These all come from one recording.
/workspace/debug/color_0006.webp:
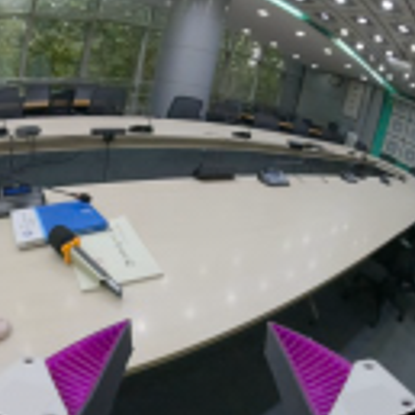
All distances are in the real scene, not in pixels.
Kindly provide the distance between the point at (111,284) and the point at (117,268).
Approximately 0.09 meters
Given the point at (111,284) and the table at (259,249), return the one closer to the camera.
The point at (111,284)
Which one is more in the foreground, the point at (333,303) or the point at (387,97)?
The point at (333,303)
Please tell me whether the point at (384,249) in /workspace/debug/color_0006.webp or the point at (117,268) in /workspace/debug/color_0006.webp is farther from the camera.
The point at (384,249) in /workspace/debug/color_0006.webp
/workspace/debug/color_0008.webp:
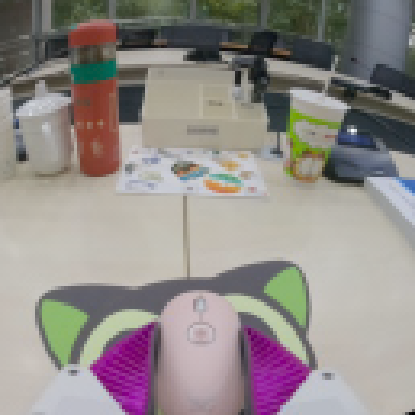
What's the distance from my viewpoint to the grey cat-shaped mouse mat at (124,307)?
Approximately 0.22 meters
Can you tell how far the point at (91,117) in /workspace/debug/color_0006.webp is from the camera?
Approximately 2.54 meters
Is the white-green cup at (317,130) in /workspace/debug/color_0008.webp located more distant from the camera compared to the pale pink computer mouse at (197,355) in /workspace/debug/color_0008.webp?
Yep
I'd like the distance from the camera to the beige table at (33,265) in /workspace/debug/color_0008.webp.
Approximately 0.25 meters
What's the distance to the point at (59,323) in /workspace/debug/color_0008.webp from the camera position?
Approximately 0.20 meters
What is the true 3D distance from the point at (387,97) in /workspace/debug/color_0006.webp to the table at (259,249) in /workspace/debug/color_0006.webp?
Approximately 9.28 meters
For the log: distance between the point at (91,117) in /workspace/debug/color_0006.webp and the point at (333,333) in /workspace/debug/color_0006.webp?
Approximately 2.80 meters
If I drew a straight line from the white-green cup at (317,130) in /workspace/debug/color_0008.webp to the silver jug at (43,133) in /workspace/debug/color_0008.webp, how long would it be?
Approximately 0.37 meters
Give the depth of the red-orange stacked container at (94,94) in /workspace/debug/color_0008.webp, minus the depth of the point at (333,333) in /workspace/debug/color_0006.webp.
-1.30 meters
